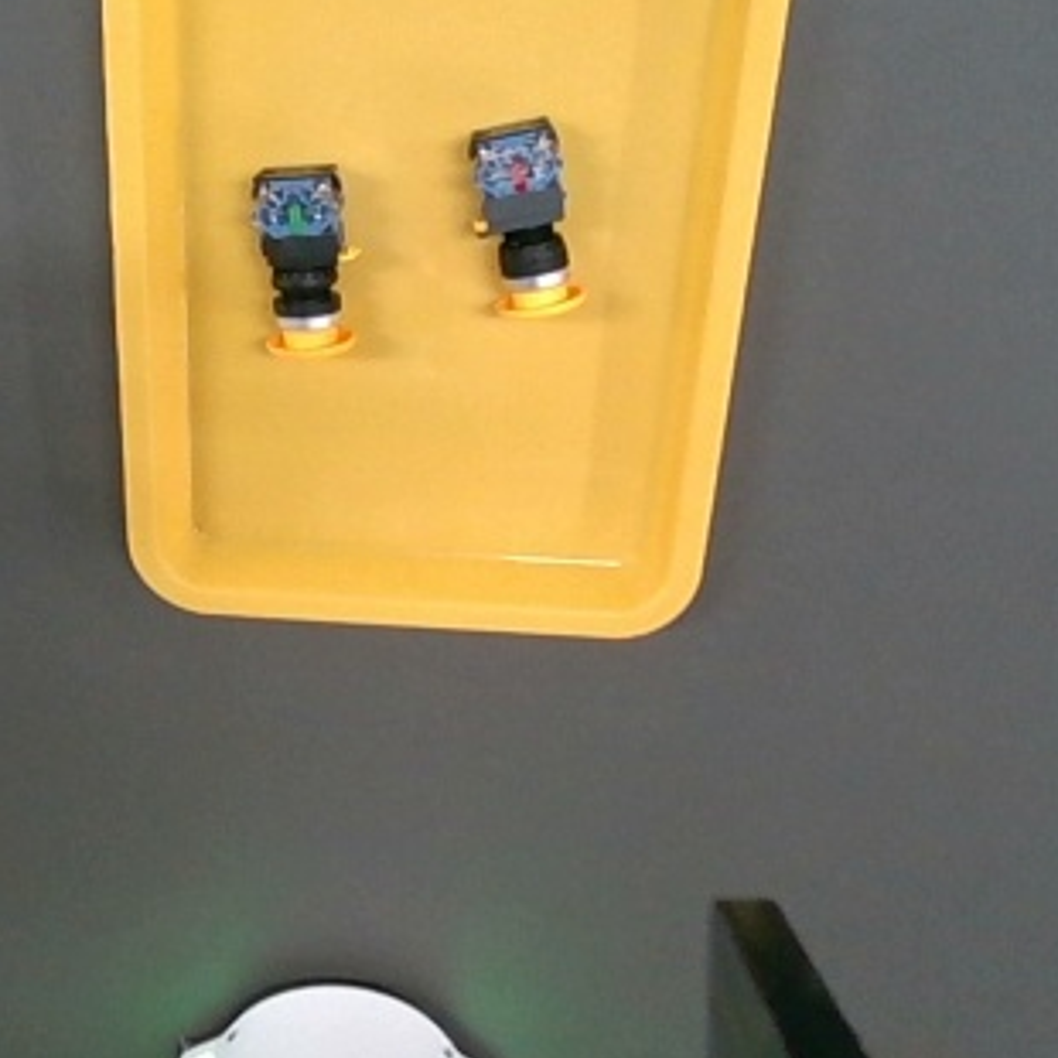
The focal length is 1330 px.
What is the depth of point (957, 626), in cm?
64.4
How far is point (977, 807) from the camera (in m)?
0.687
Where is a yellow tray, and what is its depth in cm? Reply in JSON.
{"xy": [342, 8], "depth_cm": 53.9}
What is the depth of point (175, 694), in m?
0.683
